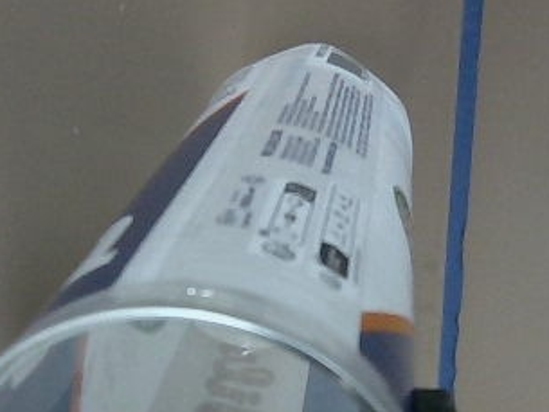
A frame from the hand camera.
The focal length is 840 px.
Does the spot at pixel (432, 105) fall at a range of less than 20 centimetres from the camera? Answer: No
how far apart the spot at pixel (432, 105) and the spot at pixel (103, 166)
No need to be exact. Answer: 15 centimetres
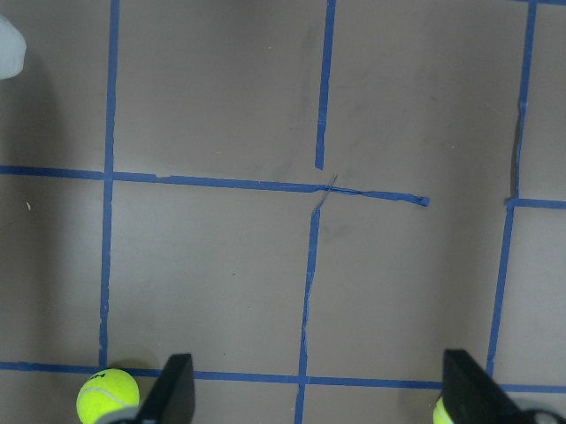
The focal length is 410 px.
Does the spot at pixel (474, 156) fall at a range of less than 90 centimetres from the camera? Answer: Yes
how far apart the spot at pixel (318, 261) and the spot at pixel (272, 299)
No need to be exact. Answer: 7 centimetres
